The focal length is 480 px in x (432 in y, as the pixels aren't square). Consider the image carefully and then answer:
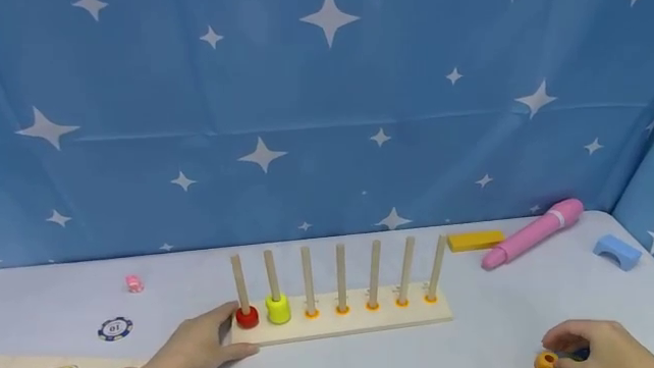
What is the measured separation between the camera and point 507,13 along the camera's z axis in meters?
0.585

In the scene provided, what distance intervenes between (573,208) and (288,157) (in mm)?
476

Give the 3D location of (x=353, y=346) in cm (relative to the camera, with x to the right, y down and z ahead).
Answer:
(3.3, 22.9, 58.2)

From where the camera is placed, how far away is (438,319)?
610mm

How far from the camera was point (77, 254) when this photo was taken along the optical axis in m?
0.745

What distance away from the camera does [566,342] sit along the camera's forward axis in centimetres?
52.2

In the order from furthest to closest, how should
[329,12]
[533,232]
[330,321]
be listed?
[533,232]
[330,321]
[329,12]

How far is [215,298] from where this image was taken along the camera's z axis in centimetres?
68.6

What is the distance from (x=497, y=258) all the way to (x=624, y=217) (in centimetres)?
29.0

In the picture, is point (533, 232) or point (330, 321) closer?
point (330, 321)

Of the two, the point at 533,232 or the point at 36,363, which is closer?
the point at 36,363

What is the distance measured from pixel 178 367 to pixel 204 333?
2.49 inches

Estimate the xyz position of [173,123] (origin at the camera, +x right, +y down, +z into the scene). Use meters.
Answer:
(-0.179, -0.075, 0.617)

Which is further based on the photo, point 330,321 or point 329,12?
point 330,321

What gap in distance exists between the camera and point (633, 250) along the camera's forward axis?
0.672 meters

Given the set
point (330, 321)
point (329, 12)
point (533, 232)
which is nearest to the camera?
point (329, 12)

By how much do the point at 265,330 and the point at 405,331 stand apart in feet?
0.595

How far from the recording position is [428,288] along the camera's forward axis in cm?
63.9

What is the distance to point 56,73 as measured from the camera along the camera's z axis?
57.0 cm

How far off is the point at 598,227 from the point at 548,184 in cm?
12.4

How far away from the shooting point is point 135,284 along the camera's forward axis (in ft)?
2.254

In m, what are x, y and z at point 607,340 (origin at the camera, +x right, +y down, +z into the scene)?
(0.293, 0.181, 0.451)

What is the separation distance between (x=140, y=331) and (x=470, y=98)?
1.786 feet
